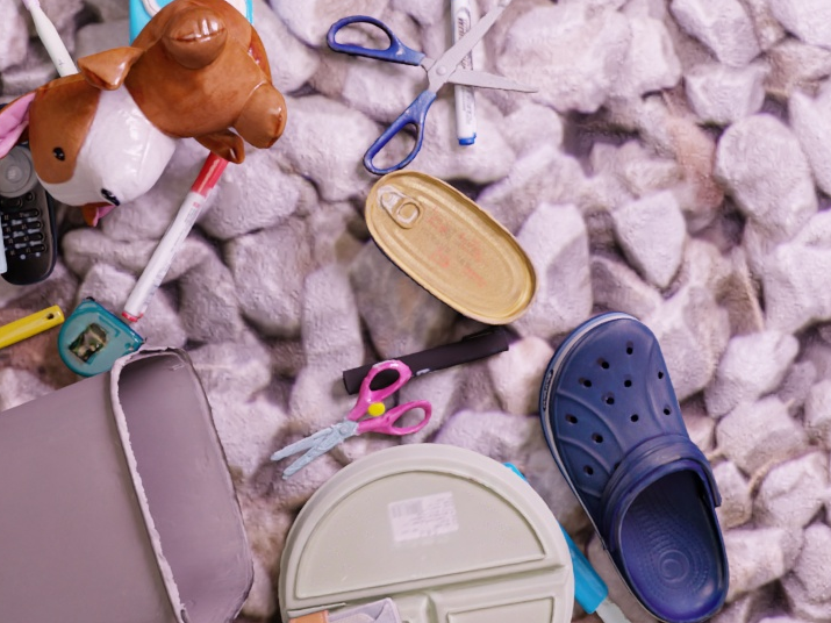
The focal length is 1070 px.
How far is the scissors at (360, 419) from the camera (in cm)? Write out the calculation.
Opposite edges: (270, 460), (430, 403)
Physical span parallel to the image plane ≈ 13.3 cm
Span in the image = √((430 - 270)² + (460 - 403)²) = 170 px
Distance = focal length × physical span / span in the image = 1070 × 13.3 / 170 = 83.7 cm
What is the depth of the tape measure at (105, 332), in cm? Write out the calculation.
Opposite edges: (82, 300), (135, 352)
Physical span parallel to the image plane ≈ 5.6 cm
Span in the image = √((135 - 82)² + (352 - 300)²) = 74 px
Distance = focal length × physical span / span in the image = 1070 × 5.6 / 74 = 81.0 cm
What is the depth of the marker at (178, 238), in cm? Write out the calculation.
Opposite edges: (220, 157), (126, 321)
Physical span parallel to the image plane ≈ 14.5 cm
Span in the image = √((220 - 126)² + (321 - 157)²) = 189 px
Distance = focal length × physical span / span in the image = 1070 × 14.5 / 189 = 82.1 cm
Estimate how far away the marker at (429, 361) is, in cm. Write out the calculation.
Opposite edges: (343, 386), (515, 334)
Physical span parallel to the image plane ≈ 14.0 cm
Span in the image = √((515 - 343)² + (386 - 334)²) = 180 px
Distance = focal length × physical span / span in the image = 1070 × 14.0 / 180 = 83.2 cm
